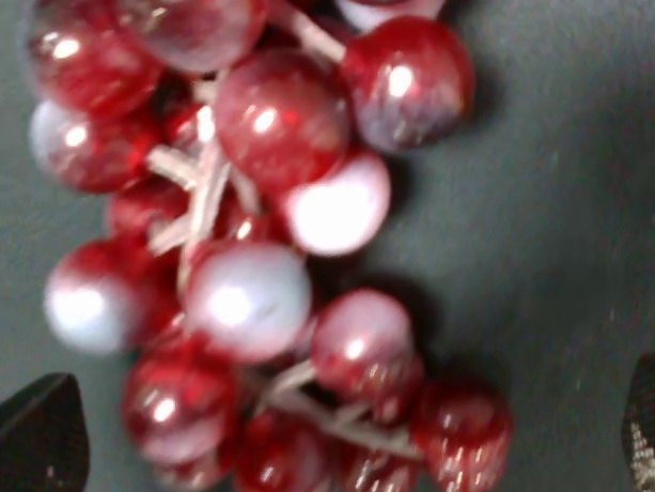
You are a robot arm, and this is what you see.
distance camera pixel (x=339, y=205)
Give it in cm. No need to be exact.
about 10 cm
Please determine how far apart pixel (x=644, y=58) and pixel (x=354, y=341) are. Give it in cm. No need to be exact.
about 7 cm
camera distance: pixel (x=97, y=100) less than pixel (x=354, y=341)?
yes
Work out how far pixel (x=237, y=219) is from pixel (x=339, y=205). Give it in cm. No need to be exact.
about 2 cm
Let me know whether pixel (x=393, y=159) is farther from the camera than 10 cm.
yes
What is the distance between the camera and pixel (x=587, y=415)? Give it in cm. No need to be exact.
about 15 cm
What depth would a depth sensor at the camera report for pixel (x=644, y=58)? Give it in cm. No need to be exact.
about 12 cm
